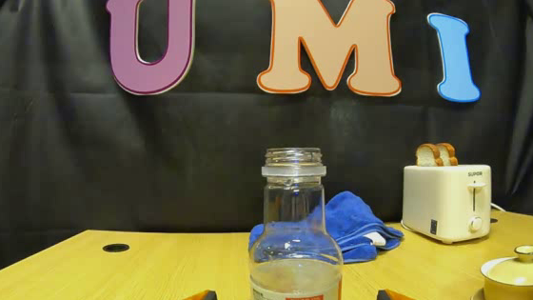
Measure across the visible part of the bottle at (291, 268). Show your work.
Physical size ~ 5.2 cm
Endpoints: (249, 268), (341, 268)
Size in the image = 341 - 249 = 92 px
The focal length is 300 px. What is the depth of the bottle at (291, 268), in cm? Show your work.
Distance from the camera = focal length * physical size / size in the image = 300 * 5.2 / 92 = 17.0 cm
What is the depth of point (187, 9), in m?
0.46
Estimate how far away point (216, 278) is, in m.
0.38
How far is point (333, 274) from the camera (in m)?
0.16
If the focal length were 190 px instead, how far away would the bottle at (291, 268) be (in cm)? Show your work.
Distance from the camera = focal length * physical size / size in the image = 190 * 5.2 / 92 = 10.7 cm
